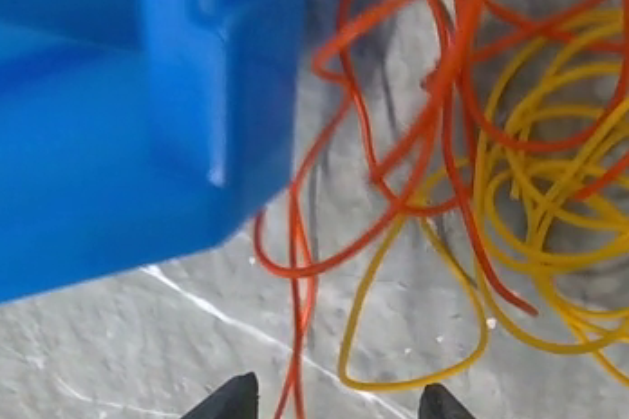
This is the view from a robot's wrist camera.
Tell me if the tool tip is pointed at the blue bin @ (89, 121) with no more than 0.036 m of miss.
Answer: Nope.
How far in front of the tool tip does the blue bin sit along the gripper's axis, ignoring sideways offset? Tell me briefly.
Answer: Around 0.028 m forward.
